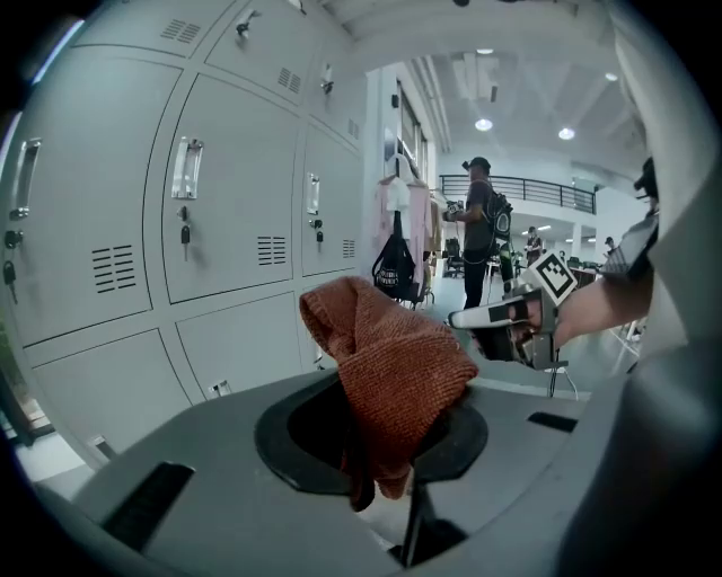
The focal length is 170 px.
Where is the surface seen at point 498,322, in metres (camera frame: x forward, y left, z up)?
(0.171, -0.163, -0.042)

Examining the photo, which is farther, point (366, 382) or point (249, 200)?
point (249, 200)

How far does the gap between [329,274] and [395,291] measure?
0.869 m

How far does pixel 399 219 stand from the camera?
1.215 metres

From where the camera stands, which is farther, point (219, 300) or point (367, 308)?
point (219, 300)

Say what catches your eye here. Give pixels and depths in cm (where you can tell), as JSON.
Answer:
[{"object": "person", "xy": [477, 230]}, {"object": "rust-red knitted cloth", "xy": [386, 358], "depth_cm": 6.8}]

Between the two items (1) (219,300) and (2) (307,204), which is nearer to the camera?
(1) (219,300)

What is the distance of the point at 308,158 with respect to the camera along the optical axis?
1.132ft

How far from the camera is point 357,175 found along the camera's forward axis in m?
0.523

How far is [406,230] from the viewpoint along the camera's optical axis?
4.136 ft

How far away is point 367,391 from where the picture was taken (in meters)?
0.068

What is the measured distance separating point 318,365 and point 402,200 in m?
1.148

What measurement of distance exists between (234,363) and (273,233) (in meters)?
0.273

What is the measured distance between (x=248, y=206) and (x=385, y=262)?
1.090m

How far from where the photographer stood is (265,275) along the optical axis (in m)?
0.318

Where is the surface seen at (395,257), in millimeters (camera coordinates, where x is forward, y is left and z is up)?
(1250, -248, 230)

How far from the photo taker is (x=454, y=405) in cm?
6.5

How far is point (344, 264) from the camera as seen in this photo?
54.8 centimetres
